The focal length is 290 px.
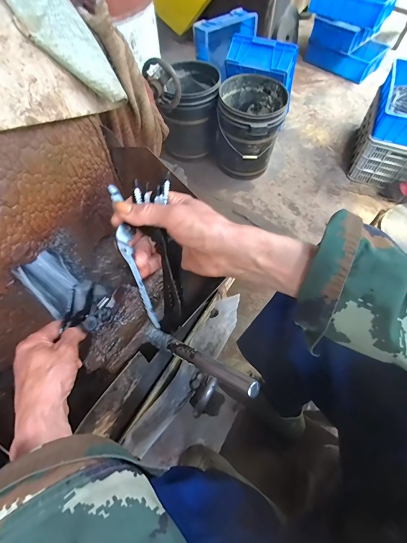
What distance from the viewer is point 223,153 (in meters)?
1.764

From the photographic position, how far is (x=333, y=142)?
2017 millimetres

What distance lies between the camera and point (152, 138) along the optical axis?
641mm

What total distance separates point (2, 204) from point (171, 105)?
22.06 inches

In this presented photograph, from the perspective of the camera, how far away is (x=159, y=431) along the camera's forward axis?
614 millimetres

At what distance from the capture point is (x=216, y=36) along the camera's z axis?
1.772 metres

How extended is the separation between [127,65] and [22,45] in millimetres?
188

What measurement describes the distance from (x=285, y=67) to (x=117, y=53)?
4.733 feet

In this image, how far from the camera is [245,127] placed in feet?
4.827

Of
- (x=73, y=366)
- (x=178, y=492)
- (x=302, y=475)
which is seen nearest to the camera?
(x=178, y=492)

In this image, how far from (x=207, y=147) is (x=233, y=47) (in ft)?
1.725

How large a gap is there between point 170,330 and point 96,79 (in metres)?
0.423

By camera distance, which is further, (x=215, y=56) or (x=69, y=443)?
(x=215, y=56)

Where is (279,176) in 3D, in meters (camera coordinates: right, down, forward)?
(0.496, -0.615, 1.859)

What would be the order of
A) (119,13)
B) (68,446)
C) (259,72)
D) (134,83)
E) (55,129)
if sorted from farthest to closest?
(259,72)
(119,13)
(134,83)
(55,129)
(68,446)

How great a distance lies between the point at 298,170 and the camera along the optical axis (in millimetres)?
1875

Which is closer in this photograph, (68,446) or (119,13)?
(68,446)

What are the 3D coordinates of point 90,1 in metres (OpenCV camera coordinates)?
(-0.172, -0.408, 0.433)

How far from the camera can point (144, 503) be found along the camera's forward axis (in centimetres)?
22.5

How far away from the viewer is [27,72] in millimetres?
375

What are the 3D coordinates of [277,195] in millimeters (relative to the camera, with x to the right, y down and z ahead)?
(451, -466, 1744)

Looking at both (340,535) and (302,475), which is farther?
(302,475)

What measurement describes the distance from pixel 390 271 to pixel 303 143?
6.764 ft
